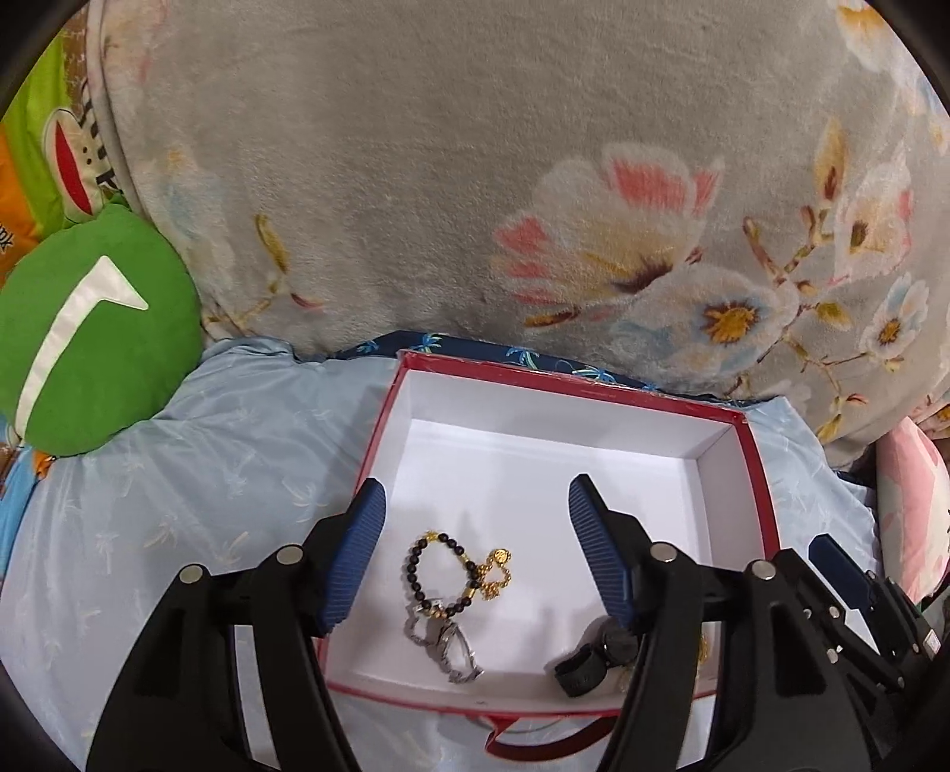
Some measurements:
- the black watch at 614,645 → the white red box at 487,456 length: 204 millimetres
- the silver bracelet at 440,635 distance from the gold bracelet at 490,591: 54 millimetres
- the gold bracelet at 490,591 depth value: 255 millimetres
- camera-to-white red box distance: 336 millimetres
